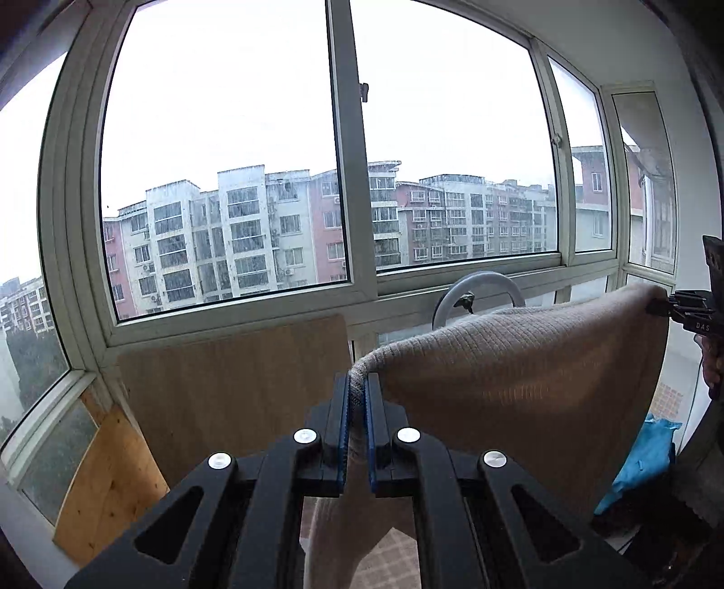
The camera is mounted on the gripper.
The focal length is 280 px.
Seen from the camera, the spot at 429,234 lies at a depth of 762 mm.
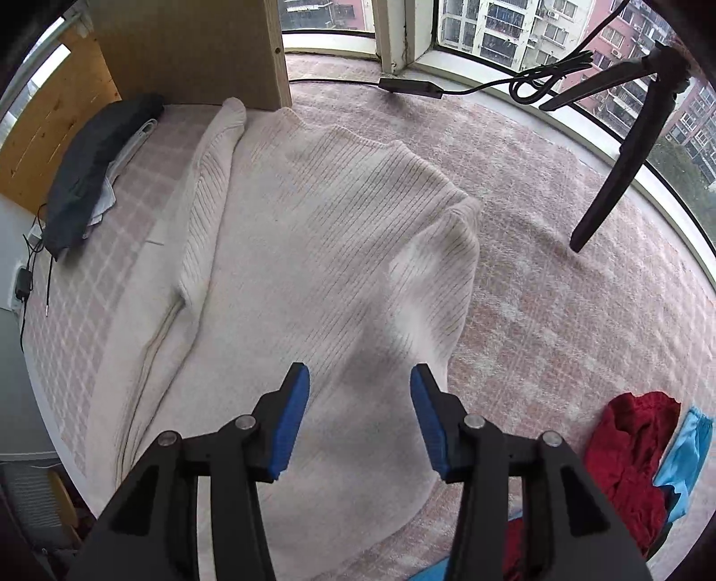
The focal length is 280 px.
Seen from the camera, the spot at 323,115 lies at a depth of 230 mm.
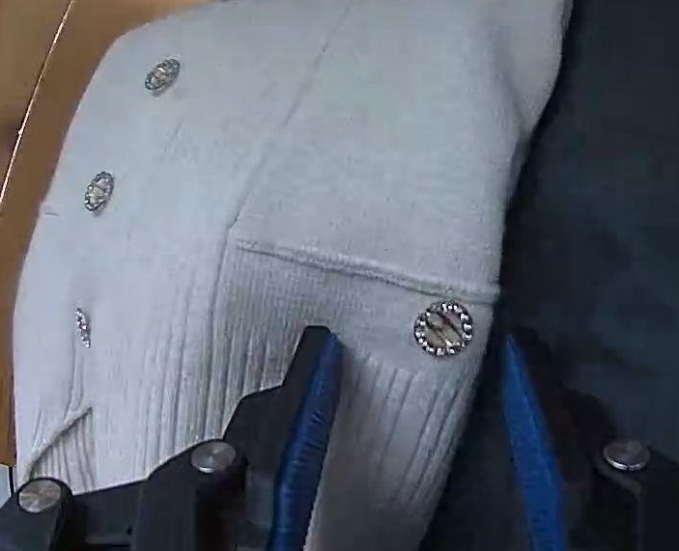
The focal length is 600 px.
Seen from the camera, the spot at 579,507 lies at a depth of 66 mm.
